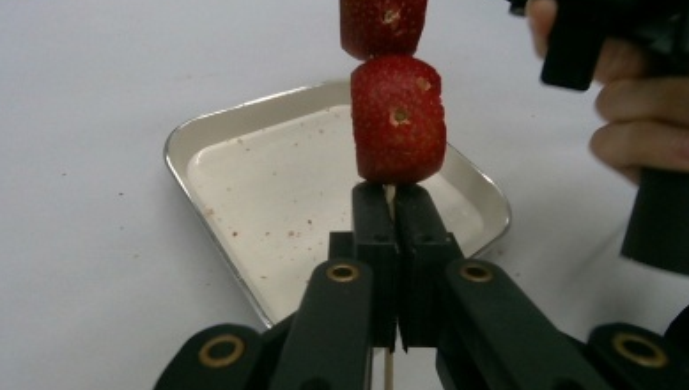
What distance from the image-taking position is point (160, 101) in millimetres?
248

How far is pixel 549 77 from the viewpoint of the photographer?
0.137 m

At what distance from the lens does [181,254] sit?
0.592ft

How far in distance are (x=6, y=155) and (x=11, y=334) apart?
0.104 m

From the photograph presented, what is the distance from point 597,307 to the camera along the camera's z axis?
0.201 metres

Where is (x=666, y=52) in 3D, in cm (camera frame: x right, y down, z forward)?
(11.1, -4.9, 13.0)

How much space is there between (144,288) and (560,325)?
0.646 feet

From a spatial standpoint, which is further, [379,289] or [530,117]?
[530,117]

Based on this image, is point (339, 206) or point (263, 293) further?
point (339, 206)

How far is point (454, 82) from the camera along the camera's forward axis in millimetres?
330

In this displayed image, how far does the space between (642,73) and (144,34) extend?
317mm

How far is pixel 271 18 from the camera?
13.67 inches

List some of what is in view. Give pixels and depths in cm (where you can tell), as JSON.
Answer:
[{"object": "shallow rectangular silver metal tray", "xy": [238, 178], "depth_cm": 21.3}, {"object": "thin pale wooden skewer", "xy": [388, 373]}]

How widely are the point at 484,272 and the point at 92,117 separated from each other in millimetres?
243

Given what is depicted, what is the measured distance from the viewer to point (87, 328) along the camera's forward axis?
153 mm

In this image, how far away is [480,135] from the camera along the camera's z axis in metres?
0.286

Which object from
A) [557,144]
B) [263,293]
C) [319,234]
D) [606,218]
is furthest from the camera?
[557,144]

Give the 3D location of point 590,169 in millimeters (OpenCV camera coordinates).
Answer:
(182, -19, 281)
